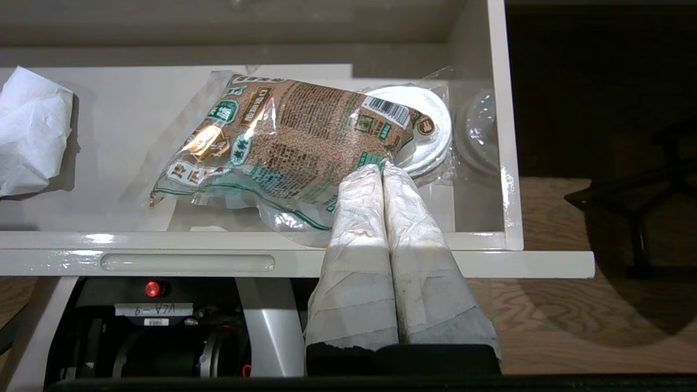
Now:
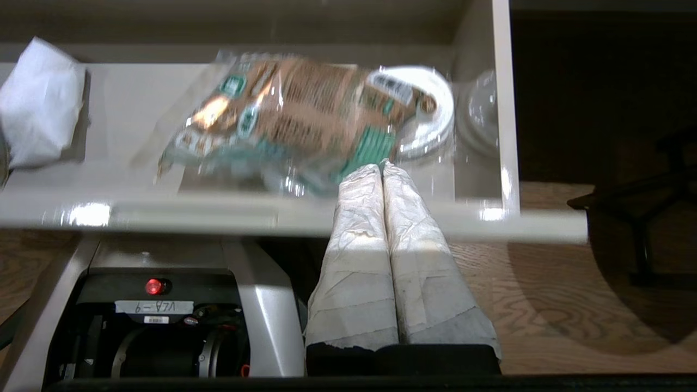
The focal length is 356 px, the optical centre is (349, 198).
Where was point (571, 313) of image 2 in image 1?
[569, 307]
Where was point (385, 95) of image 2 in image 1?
[382, 118]
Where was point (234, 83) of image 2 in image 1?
[226, 108]
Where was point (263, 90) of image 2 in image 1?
[256, 116]
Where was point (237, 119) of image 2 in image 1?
[230, 147]
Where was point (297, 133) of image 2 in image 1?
[292, 160]
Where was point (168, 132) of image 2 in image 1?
[160, 163]
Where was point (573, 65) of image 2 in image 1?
[568, 57]
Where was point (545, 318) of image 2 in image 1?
[544, 313]
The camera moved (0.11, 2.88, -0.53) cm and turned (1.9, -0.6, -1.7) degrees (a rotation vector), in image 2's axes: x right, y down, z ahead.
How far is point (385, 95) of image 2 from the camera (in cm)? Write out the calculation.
Match in image 1: (382, 118)
Lens distortion: small
With the camera's turn undone = (382, 118) rotated by (-1.9, 0.6, 1.7) degrees = (388, 131)
Disparity in y = 131 − 95 = 36 px
Pixels from centre = 131 − 198 = -67 px
Depth = (focal length × move down − pixels from centre × move ahead) / disparity = (356 × 2.88 − (-67) × (-0.53)) / 36 = (1025.28 − 35.51) / 36 = 989.77 / 36 = 27.5 cm
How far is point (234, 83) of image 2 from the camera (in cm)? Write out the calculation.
Match in image 1: (226, 108)
Lens distortion: small
With the camera's turn undone = (226, 108) rotated by (-1.9, 0.6, 1.7) degrees = (234, 117)
Disparity in y = 117 − 83 = 34 px
Pixels from centre = 117 − 198 = -81 px
Depth = (focal length × move down − pixels from centre × move ahead) / disparity = (356 × 2.88 − (-81) × (-0.53)) / 34 = (1025.28 − 42.93) / 34 = 982.35 / 34 = 28.9 cm
